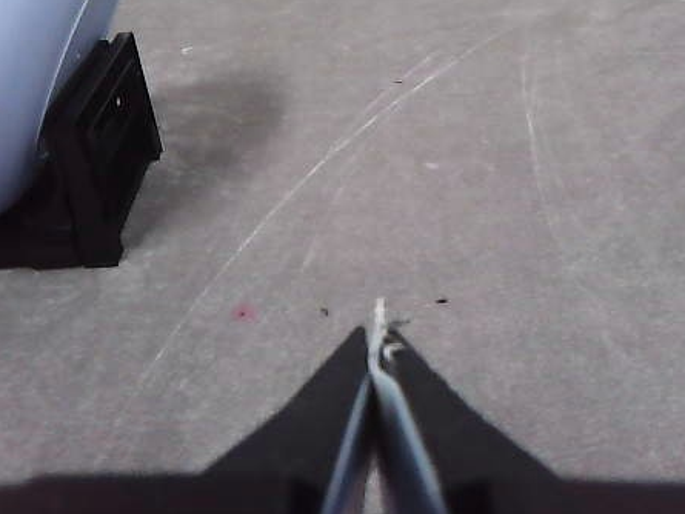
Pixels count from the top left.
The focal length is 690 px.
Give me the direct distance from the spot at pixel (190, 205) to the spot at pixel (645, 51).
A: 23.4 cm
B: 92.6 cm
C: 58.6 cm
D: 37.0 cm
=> D: 37.0 cm
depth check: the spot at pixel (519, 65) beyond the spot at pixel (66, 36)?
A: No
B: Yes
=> B: Yes
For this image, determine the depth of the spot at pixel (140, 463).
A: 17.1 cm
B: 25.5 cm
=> B: 25.5 cm
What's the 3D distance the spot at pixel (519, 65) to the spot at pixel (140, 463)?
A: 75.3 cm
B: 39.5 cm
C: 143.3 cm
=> B: 39.5 cm
